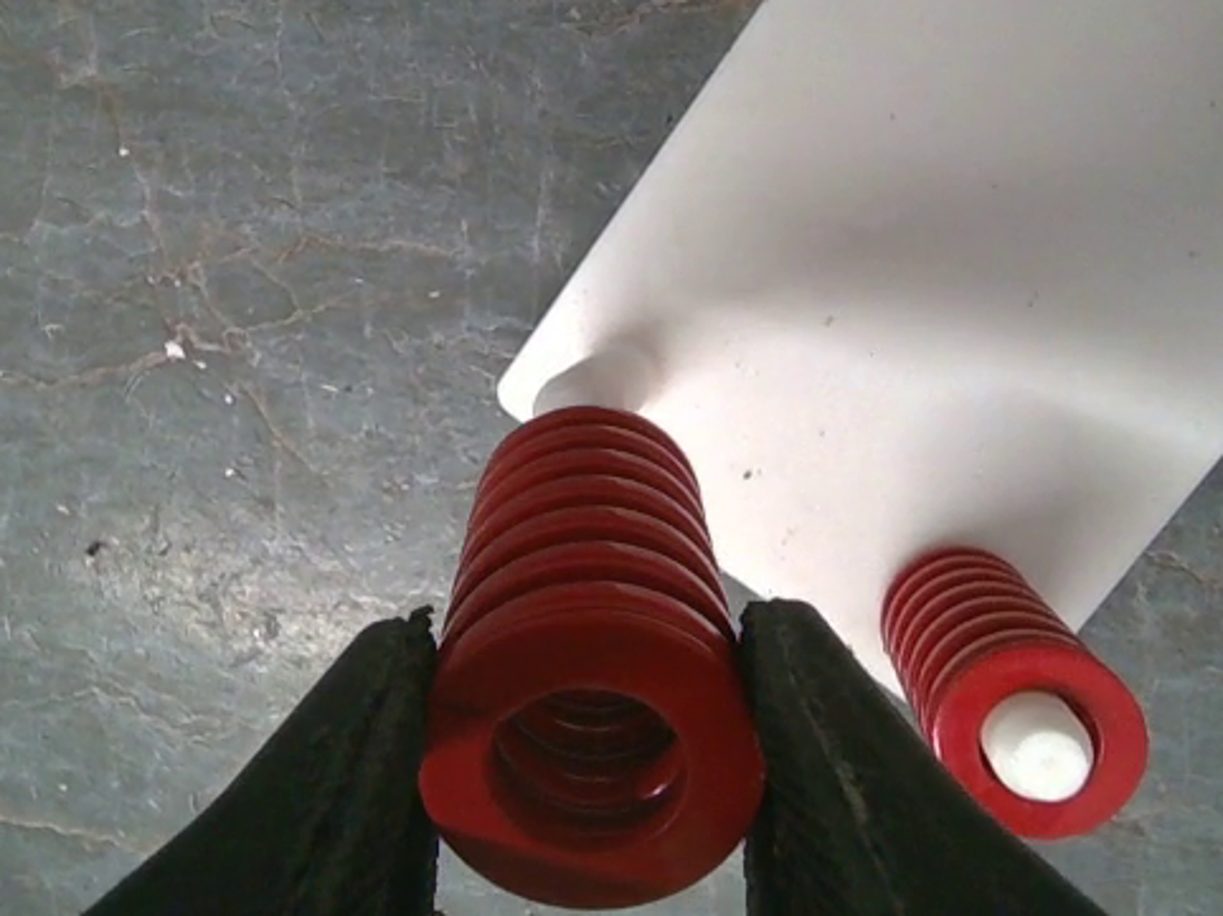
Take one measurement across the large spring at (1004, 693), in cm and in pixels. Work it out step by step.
Actual size: about 5.5 cm
Edge pixels: (897, 578), (1115, 812)
Size in pixels = sqrt((1115 - 897)^2 + (812 - 578)^2) = 320 px
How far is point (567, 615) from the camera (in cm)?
8.7
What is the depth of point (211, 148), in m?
0.23
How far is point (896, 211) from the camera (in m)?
0.19
